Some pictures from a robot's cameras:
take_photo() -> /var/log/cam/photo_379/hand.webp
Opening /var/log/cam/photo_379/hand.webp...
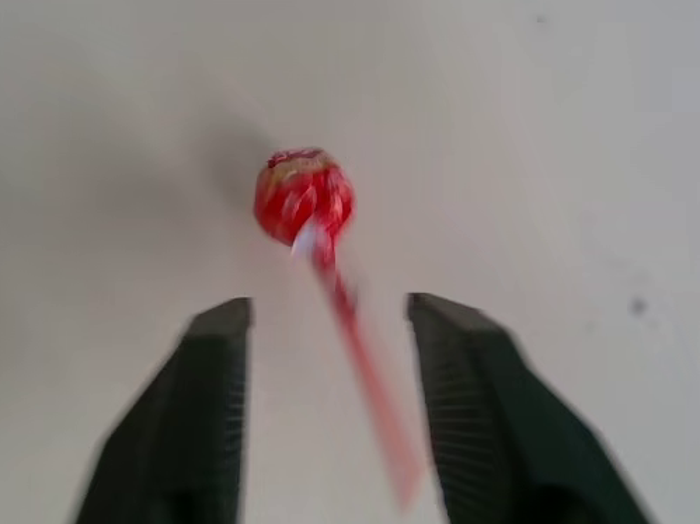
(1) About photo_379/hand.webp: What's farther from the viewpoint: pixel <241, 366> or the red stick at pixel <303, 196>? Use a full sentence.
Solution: Comparing the red stick at pixel <303, 196> and pixel <241, 366>, the more distant object is the red stick at pixel <303, 196>.
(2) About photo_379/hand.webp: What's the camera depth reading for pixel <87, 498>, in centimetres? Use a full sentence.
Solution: Relative to the camera, pixel <87, 498> sits at a depth of 6.2 cm.
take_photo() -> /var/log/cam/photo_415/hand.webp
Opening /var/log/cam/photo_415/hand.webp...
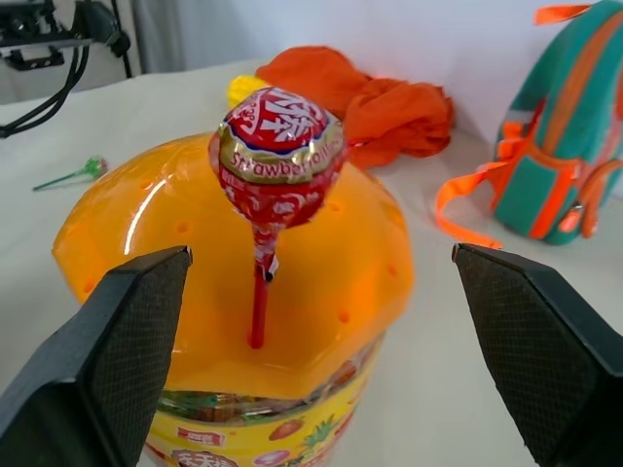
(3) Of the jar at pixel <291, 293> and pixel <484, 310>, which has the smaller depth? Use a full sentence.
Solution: Between pixel <484, 310> and the jar at pixel <291, 293>, the nearer to the camera turns out to be pixel <484, 310>.
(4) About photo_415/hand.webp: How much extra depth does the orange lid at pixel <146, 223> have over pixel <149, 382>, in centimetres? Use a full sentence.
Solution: The depth of the orange lid at pixel <146, 223> minus the depth of pixel <149, 382> comes out to 6.1 cm.
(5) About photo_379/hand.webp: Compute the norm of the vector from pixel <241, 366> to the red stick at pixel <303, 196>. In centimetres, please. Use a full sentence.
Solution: The distance separating pixel <241, 366> and the red stick at pixel <303, 196> is roughly 6.2 cm.
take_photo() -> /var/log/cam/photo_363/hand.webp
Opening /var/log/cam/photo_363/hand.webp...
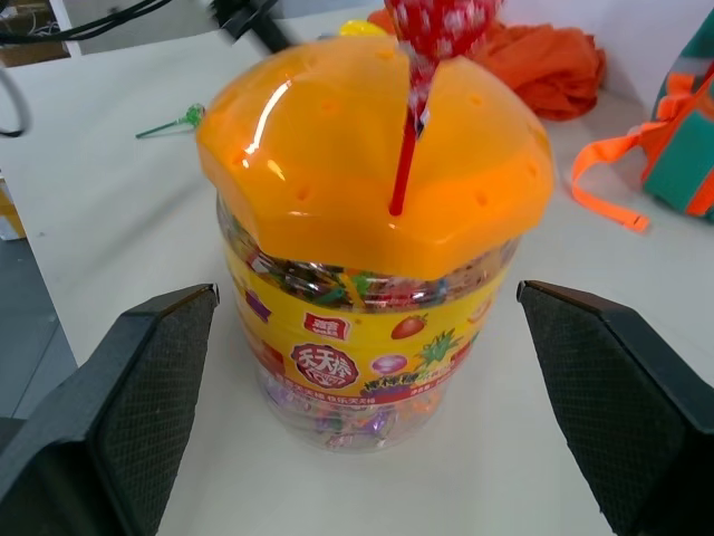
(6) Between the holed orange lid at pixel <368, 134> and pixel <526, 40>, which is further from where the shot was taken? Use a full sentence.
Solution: Between the holed orange lid at pixel <368, 134> and pixel <526, 40>, the one that lies farther from the camera is pixel <526, 40>.
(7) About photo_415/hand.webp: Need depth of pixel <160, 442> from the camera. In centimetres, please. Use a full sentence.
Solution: The distance between the lens and pixel <160, 442> is 16.7 cm.
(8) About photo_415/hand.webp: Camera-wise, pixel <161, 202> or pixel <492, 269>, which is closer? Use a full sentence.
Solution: Between pixel <161, 202> and pixel <492, 269>, the one closer to the camera is pixel <492, 269>.
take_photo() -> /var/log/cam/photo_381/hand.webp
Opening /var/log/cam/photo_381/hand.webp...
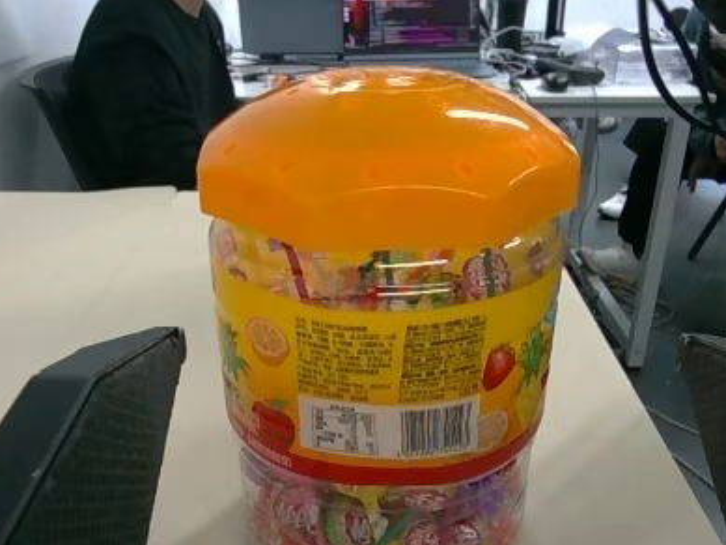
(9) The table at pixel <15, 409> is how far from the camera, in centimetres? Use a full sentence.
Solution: The camera sees the table at pixel <15, 409> at a depth of 7.0 cm.
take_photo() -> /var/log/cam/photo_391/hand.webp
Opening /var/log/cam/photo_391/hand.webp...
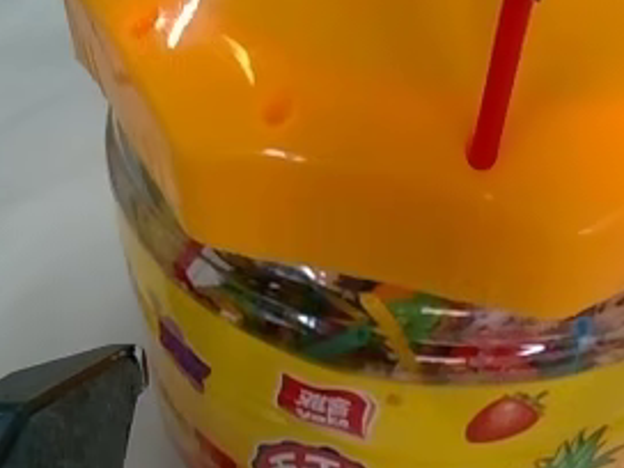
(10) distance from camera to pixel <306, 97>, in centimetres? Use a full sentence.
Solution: Pixel <306, 97> sits 13.4 cm from the camera.
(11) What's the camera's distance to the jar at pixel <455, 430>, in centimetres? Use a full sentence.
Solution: By my estimate, the jar at pixel <455, 430> is 16.4 cm from the camera.
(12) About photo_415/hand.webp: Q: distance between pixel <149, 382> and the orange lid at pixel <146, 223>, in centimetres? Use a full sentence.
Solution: Between pixel <149, 382> and the orange lid at pixel <146, 223>, the distance is 7.4 cm.
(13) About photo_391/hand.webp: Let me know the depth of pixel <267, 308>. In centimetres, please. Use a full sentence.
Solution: The image puts pixel <267, 308> at a depth of 16.1 cm.
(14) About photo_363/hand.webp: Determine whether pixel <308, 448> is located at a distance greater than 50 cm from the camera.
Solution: No.
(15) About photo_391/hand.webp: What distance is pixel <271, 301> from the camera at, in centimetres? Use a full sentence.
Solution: Along the camera's viewing axis, pixel <271, 301> is 16.0 cm out.
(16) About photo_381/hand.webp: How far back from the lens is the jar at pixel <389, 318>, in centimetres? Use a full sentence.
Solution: The distance from the camera to the jar at pixel <389, 318> comes out to 23.1 cm.
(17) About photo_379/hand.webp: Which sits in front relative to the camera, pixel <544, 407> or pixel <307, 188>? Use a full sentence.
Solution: The nearer to the camera, of pixel <544, 407> and pixel <307, 188>, is pixel <544, 407>.
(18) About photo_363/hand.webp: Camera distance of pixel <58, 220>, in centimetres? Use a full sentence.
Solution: Pixel <58, 220> sits 41.3 cm from the camera.
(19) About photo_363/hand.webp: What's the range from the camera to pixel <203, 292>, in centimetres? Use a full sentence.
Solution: Pixel <203, 292> sits 9.4 cm from the camera.
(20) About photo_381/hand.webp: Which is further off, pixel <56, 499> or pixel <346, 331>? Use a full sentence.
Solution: For pixel <56, 499> versus pixel <346, 331>, the deeper object is pixel <346, 331>.
